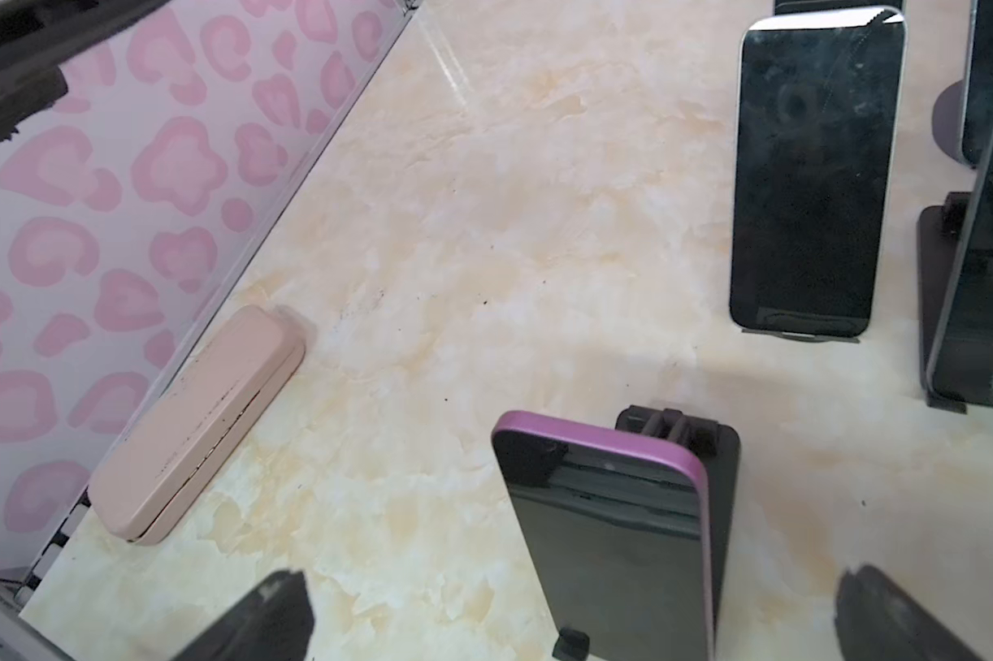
Operator: If this image were projected onto a see-through screen, is the pink case at pixel x=158, y=468 on the left or right for viewers on the projector's side?
Robot: left
Operator: To group a napkin with the purple case at pixel x=646, y=447, which side of the photo, right or left, should it be placed on?
Robot: right
